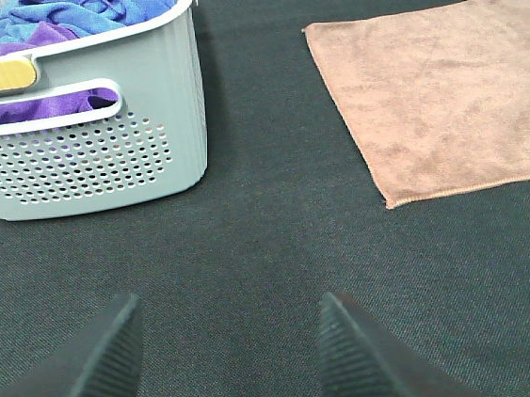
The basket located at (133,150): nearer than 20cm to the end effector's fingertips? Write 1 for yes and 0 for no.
0
